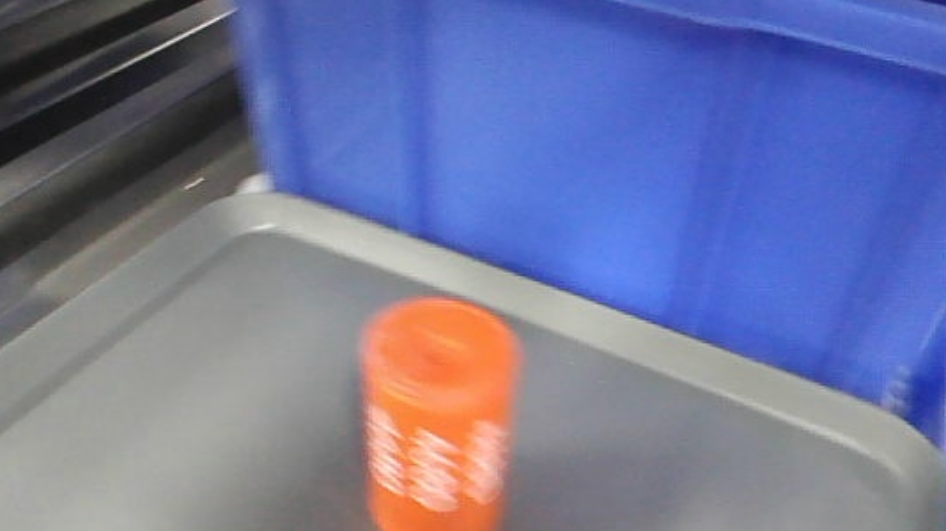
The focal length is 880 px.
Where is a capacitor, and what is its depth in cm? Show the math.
Position in the image: (440, 429)
Edge pixels: (364, 428), (511, 428)
Apparent size = 511 − 364 = 147 px
Actual size ≈ 4.5 cm
Distance = focal length × actual size / apparent size = 880 × 4.5 / 147 = 26.9 cm
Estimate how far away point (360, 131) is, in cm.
37.6
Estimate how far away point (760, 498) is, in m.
0.336
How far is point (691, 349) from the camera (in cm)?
37.2
